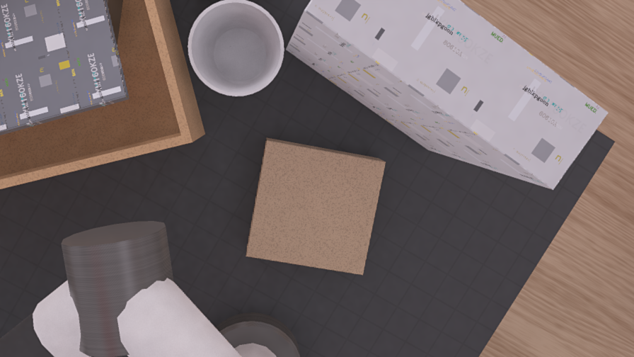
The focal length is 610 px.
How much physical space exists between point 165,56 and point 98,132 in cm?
16.4

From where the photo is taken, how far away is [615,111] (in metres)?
1.664

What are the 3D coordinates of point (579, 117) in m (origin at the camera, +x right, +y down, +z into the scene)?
(0.163, -0.038, 0.380)

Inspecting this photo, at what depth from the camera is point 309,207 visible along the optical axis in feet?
2.072

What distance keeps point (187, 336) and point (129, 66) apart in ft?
0.999

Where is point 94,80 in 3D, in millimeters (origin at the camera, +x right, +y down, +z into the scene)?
(-196, -86, 537)

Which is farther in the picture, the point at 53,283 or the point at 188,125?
the point at 53,283

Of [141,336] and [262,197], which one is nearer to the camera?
[141,336]

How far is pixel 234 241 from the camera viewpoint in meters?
0.672

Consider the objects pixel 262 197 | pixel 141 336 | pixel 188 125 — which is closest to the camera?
pixel 141 336

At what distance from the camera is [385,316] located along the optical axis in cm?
69.9

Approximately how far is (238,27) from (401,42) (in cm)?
31.1

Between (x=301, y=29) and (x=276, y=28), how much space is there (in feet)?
0.419

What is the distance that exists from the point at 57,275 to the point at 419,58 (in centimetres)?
48.4

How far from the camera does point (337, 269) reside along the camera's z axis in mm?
643

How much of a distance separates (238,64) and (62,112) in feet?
0.617

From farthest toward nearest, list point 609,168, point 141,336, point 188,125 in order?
point 609,168 → point 188,125 → point 141,336

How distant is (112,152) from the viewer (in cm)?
53.1

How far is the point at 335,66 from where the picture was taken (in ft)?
1.679

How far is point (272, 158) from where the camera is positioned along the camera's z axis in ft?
2.039

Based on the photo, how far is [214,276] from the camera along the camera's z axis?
0.675 m

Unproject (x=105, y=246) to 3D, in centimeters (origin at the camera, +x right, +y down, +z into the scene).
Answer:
(-16.3, 5.2, 47.1)

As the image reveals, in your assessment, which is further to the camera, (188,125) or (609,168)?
(609,168)
